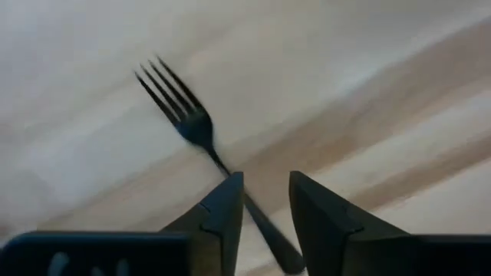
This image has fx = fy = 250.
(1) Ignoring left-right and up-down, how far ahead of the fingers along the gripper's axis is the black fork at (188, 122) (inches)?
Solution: about 2.6 inches
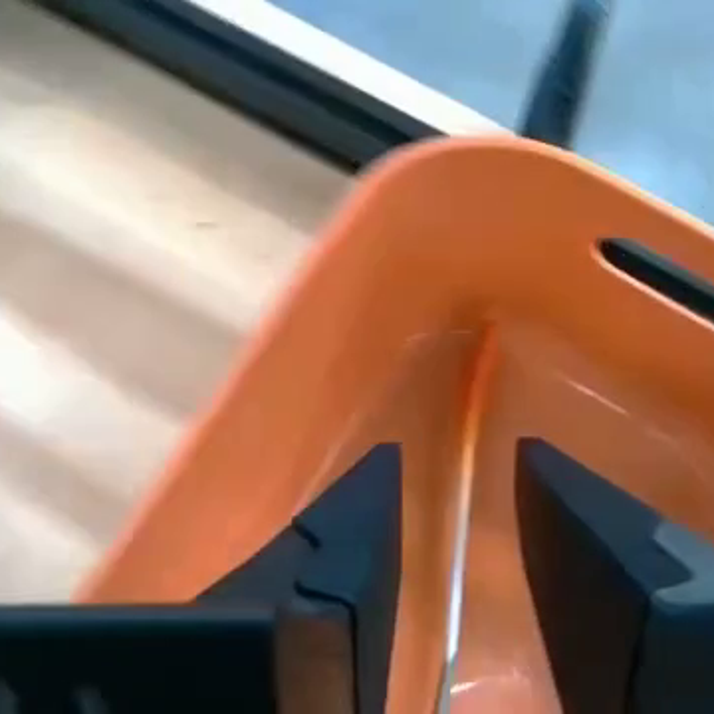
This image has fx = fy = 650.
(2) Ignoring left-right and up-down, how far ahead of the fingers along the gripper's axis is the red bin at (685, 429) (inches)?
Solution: about 3.2 inches
